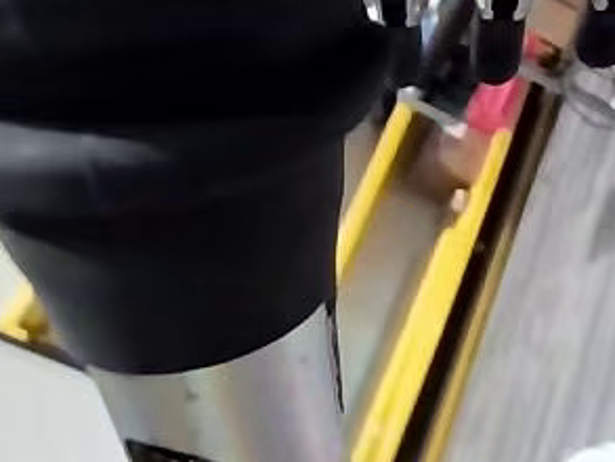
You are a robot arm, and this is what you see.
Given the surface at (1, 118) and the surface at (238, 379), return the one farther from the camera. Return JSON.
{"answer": "surface at (238, 379)"}

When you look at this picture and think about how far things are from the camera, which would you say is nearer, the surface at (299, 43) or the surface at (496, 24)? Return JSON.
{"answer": "surface at (299, 43)"}

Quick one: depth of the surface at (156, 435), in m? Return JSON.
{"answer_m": 0.100}

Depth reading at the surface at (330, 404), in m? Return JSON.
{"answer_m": 0.112}

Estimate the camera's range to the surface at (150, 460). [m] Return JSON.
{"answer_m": 0.109}

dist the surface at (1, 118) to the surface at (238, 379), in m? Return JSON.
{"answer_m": 0.046}

